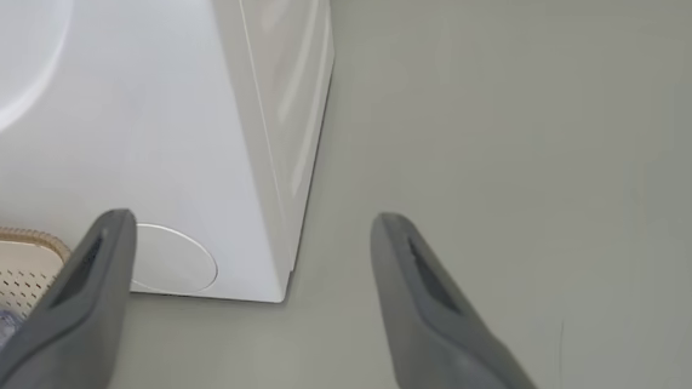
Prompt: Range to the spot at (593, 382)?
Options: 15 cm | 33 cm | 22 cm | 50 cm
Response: 50 cm

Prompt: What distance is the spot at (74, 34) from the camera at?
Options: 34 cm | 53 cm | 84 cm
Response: 34 cm

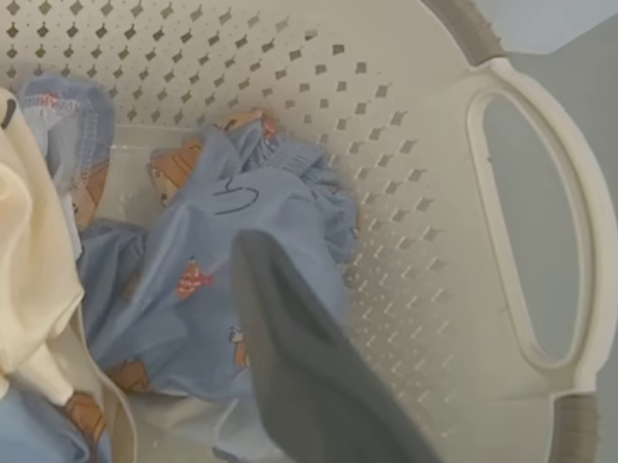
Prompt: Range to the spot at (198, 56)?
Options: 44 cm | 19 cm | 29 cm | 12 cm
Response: 29 cm

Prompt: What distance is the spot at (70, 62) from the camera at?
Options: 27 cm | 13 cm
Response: 27 cm

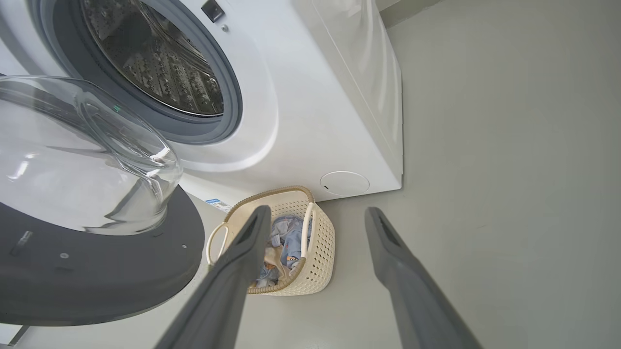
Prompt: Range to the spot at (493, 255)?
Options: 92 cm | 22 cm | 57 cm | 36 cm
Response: 36 cm

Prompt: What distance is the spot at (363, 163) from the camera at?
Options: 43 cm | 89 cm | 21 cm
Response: 43 cm

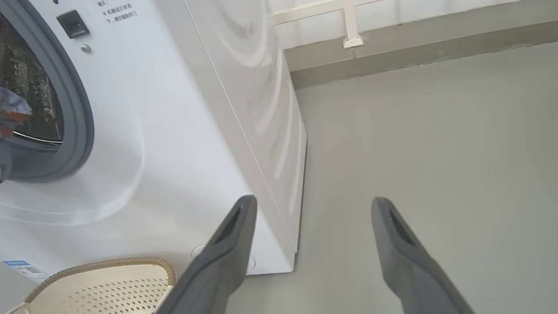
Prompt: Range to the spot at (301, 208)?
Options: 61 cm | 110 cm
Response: 61 cm

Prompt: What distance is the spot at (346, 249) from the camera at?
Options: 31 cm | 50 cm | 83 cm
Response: 50 cm

